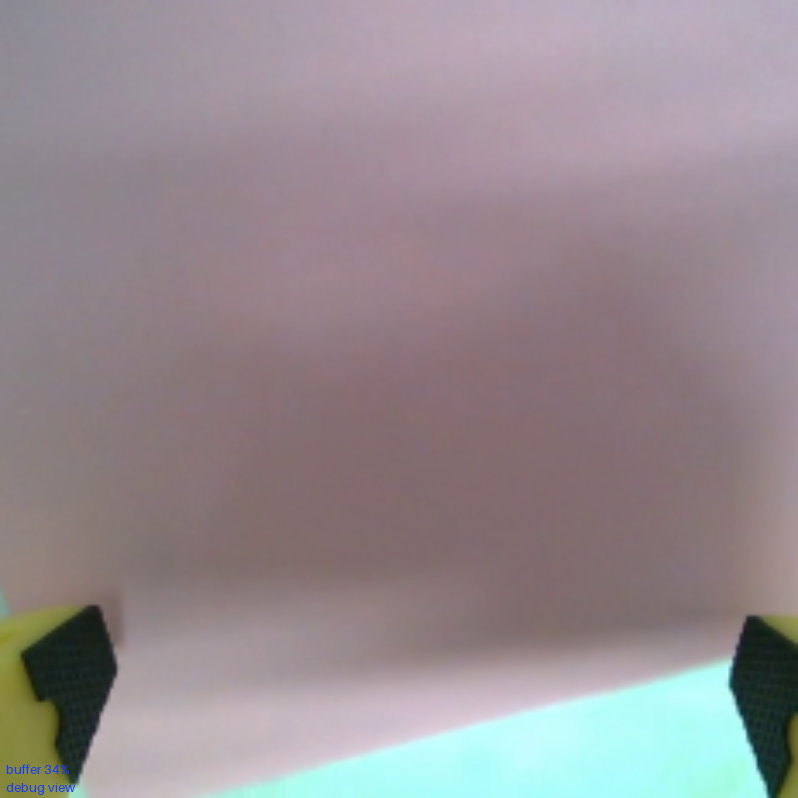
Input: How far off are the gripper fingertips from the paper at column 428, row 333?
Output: 1.7 inches
